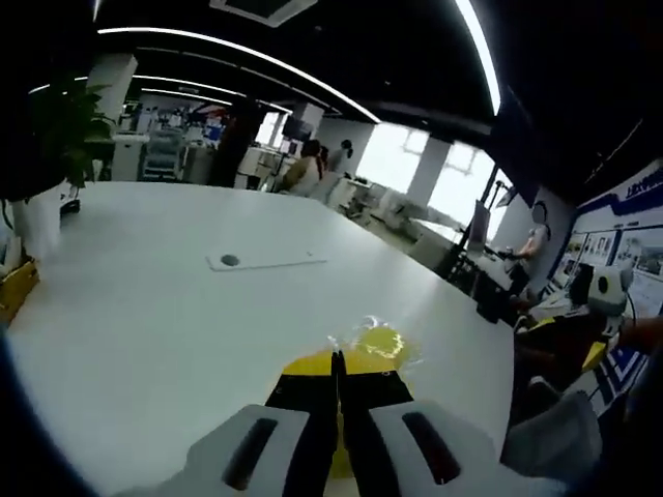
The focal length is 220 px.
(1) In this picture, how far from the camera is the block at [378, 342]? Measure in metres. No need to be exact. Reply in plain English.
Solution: The camera is separated from the block at [378, 342] by 0.30 m.
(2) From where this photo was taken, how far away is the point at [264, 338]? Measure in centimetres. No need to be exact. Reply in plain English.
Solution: The point at [264, 338] has a depth from the camera of 27 cm.
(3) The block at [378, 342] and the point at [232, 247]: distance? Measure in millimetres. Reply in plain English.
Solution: A string stretched from the block at [378, 342] to the point at [232, 247] would measure 361 mm.
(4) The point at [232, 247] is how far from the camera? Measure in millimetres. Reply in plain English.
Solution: The point at [232, 247] is at a depth of 454 mm.
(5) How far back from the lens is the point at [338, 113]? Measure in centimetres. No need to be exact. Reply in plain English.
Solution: The point at [338, 113] has a depth from the camera of 602 cm.
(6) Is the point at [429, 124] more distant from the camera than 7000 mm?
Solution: Nope
